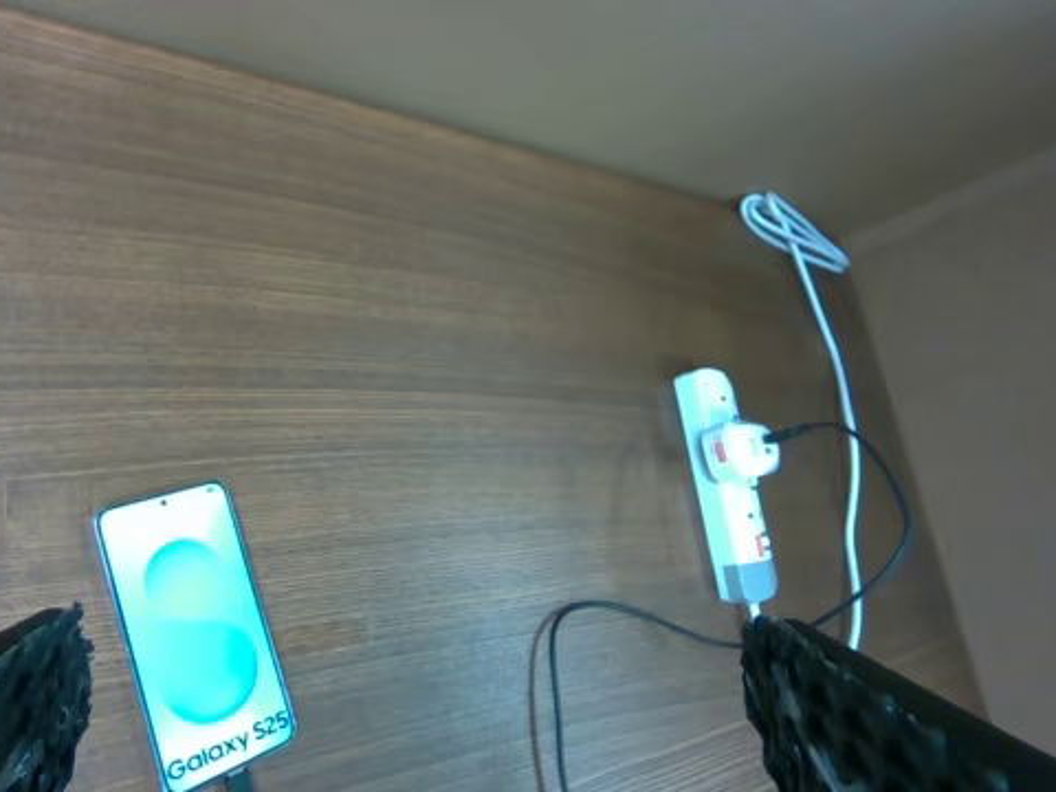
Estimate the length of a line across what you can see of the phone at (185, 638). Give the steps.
True size ≈ 6.8 cm
Opposite edges: (131, 653), (265, 617)
Apparent size = √((265 - 131)² + (653 - 617)²) = 139 px
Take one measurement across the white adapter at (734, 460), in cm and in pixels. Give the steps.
True size ≈ 20.2 cm
Opposite edges: (714, 370), (765, 598)
Apparent size = √((765 - 714)² + (598 - 370)²) = 234 px
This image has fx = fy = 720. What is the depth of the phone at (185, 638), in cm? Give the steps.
Depth = focal length × true size / apparent size = 720 × 6.8 / 139 = 35.2 cm
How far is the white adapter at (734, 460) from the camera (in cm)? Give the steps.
Depth = focal length × true size / apparent size = 720 × 20.2 / 234 = 62.2 cm
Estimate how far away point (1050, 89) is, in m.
0.665
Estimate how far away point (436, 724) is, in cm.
43.3
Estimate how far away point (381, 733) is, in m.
0.413
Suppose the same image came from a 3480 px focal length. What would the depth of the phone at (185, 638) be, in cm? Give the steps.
Depth = focal length × true size / apparent size = 3480 × 6.8 / 139 = 170.2 cm
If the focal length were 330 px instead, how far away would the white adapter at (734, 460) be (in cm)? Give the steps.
Depth = focal length × true size / apparent size = 330 × 20.2 / 234 = 28.5 cm
